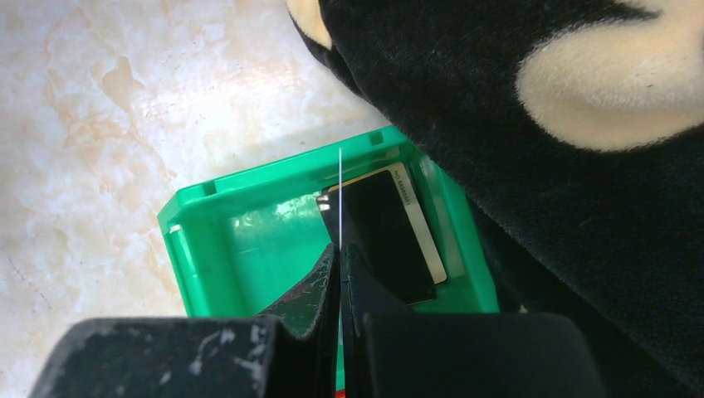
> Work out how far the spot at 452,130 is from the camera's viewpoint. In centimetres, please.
Around 14.2 cm.
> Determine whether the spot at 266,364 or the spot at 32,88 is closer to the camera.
Closer: the spot at 266,364
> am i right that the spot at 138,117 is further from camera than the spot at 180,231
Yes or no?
Yes
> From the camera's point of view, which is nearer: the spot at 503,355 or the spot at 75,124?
The spot at 503,355 is closer.
